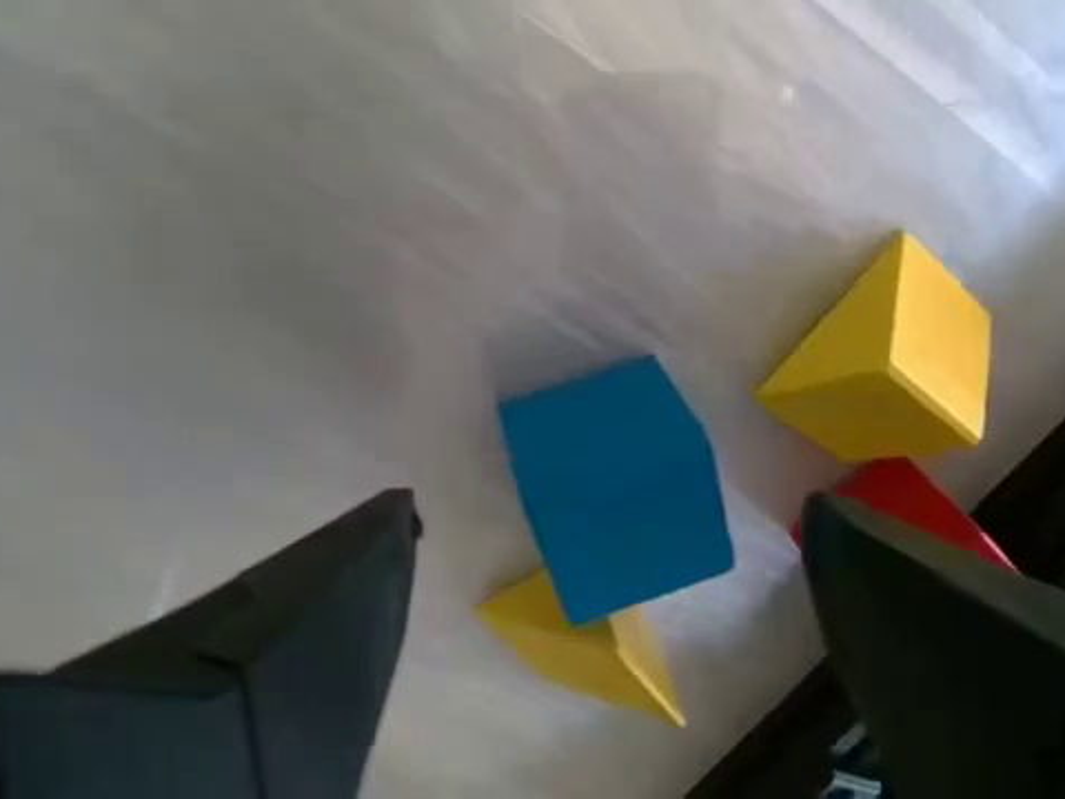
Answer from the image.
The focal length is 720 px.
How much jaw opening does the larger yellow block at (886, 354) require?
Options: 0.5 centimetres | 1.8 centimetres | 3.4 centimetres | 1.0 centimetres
3.4 centimetres
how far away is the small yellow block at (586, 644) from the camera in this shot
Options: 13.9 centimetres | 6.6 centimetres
13.9 centimetres
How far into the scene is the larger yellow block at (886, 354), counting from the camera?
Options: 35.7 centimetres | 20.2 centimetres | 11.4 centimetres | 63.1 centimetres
11.4 centimetres
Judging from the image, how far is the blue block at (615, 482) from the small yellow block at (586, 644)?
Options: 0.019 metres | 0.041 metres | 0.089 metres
0.041 metres
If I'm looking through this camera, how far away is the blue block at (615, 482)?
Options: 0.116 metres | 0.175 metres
0.116 metres
